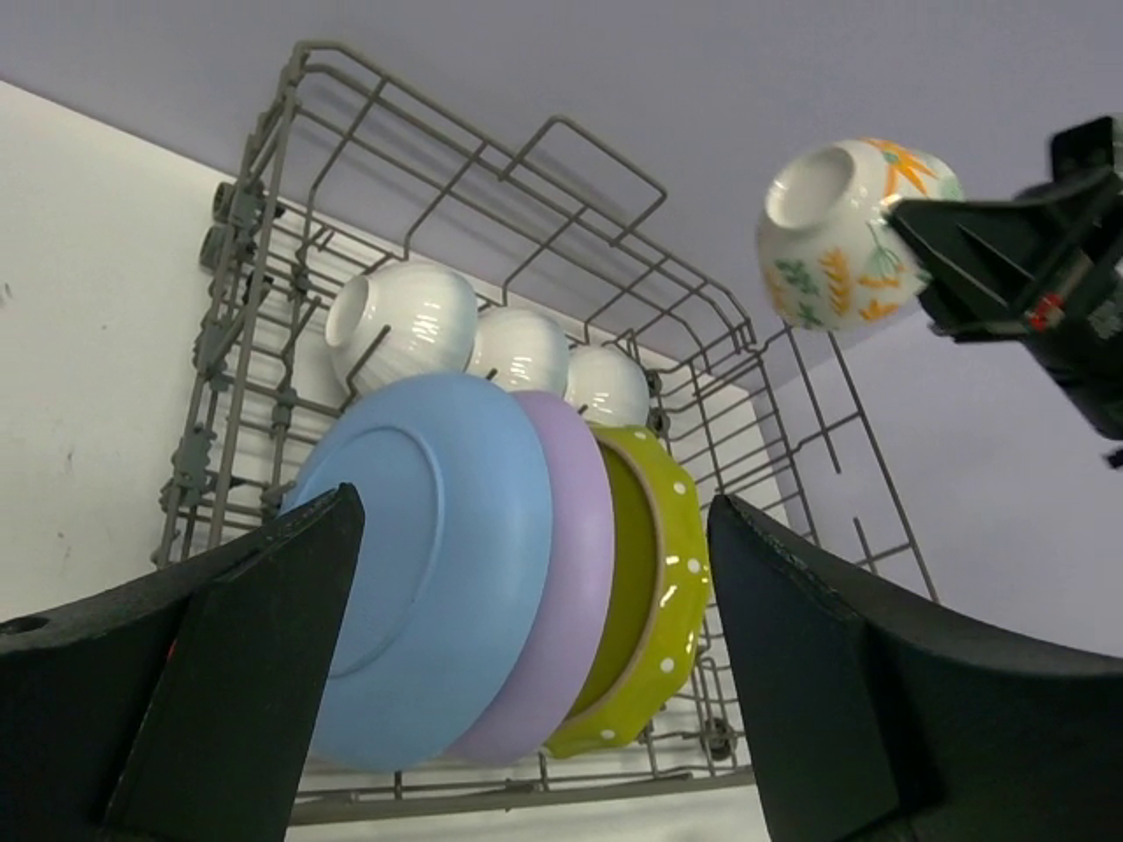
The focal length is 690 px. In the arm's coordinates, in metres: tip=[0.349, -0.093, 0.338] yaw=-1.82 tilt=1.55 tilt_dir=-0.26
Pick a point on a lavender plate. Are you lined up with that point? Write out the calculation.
Lavender plate: pixel (539, 692)
Spot straight below the gripper: (132, 753)
Offset right in the image ≈ 0.106 m
Offset up in the image ≈ 0.010 m
Image right, in the arm's axes = (cos(yaw), sin(yaw)) = (cos(-1.82), sin(-1.82)) = (-0.247, -0.969)
Image up, in the arm's axes = (-sin(yaw), cos(yaw)) = (0.969, -0.247)
Move = offset right × image right + offset up × image up = 0.106 × (-0.247, -0.969) + 0.010 × (0.969, -0.247) = (-0.016, -0.105) m
Goal = tip + move = (0.349, -0.093) + (-0.016, -0.105) = (0.333, -0.198) m
Distance to move = √((-0.016)² + (-0.105)²) = 0.106 m
Lined up (within 0.02 m)? 0.106 ≥ 0.02, so no
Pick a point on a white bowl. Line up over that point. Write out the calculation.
White bowl: pixel (414, 299)
Spot straight below the gripper: (132, 753)
Offset right in the image ≈ 0.042 m
Offset up in the image ≈ 0.254 m
Image right, in the arm's axes = (cos(yaw), sin(yaw)) = (cos(-1.82), sin(-1.82)) = (-0.247, -0.969)
Image up, in the arm's axes = (-sin(yaw), cos(yaw)) = (0.969, -0.247)
Move = offset right × image right + offset up × image up = 0.042 × (-0.247, -0.969) + 0.254 × (0.969, -0.247) = (0.236, -0.103) m
Goal = tip + move = (0.349, -0.093) + (0.236, -0.103) = (0.585, -0.196) m
Distance to move = √(0.236² + (-0.103)²) = 0.257 m
Lined up before moving (within 0.02 m)? 0.257 ≥ 0.02, so no
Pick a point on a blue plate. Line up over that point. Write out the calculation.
Blue plate: pixel (443, 456)
Spot straight below the gripper: (132, 753)
Offset right in the image ≈ 0.043 m
Offset up in the image ≈ 0.099 m
Image right, in the arm's axes = (cos(yaw), sin(yaw)) = (cos(-1.82), sin(-1.82)) = (-0.247, -0.969)
Image up, in the arm's axes = (-sin(yaw), cos(yaw)) = (0.969, -0.247)
Move = offset right × image right + offset up × image up = 0.043 × (-0.247, -0.969) + 0.099 × (0.969, -0.247) = (0.085, -0.066) m
Goal = tip + move = (0.349, -0.093) + (0.085, -0.066) = (0.434, -0.159) m
Distance to move = √(0.085² + (-0.066)²) = 0.108 m
Lined up before moving (within 0.02 m)? 0.108 ≥ 0.02, so no
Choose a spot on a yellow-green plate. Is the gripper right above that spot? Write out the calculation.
Yellow-green plate: pixel (660, 577)
Spot straight below the gripper: (132, 753)
Offset right in the image ≈ 0.156 m
Offset up in the image ≈ 0.069 m
Image right, in the arm's axes = (cos(yaw), sin(yaw)) = (cos(-1.82), sin(-1.82)) = (-0.247, -0.969)
Image up, in the arm's axes = (-sin(yaw), cos(yaw)) = (0.969, -0.247)
Move = offset right × image right + offset up × image up = 0.156 × (-0.247, -0.969) + 0.069 × (0.969, -0.247) = (0.028, -0.168) m
Goal = tip + move = (0.349, -0.093) + (0.028, -0.168) = (0.377, -0.261) m
Distance to move = √(0.028² + (-0.168)²) = 0.170 m
Lined up (within 0.02 m)? 0.170 ≥ 0.02, so no
